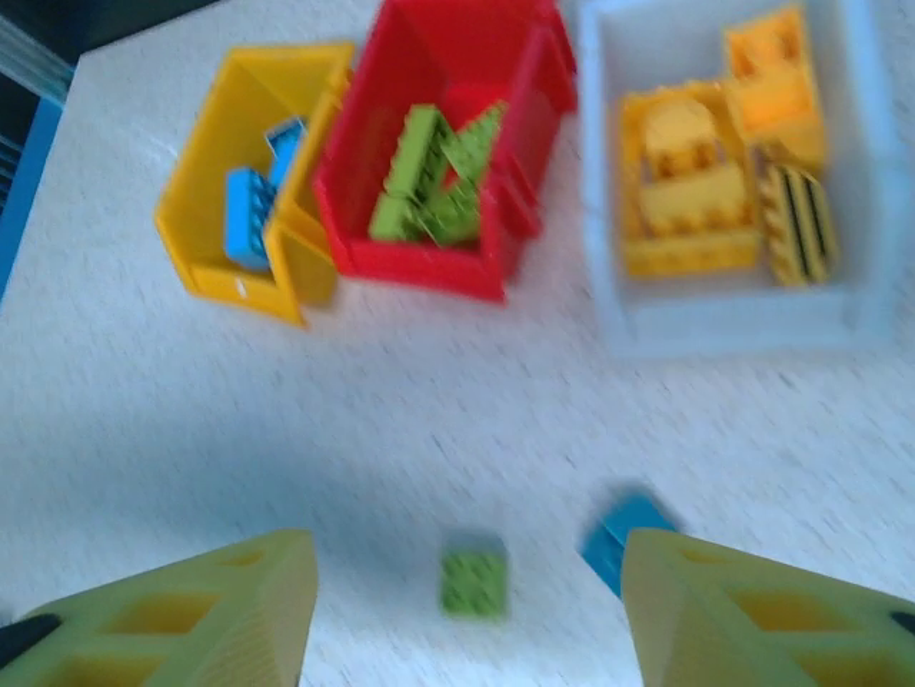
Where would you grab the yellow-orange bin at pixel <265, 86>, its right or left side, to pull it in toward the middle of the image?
right
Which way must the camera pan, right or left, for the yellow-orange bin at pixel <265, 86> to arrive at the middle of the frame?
left
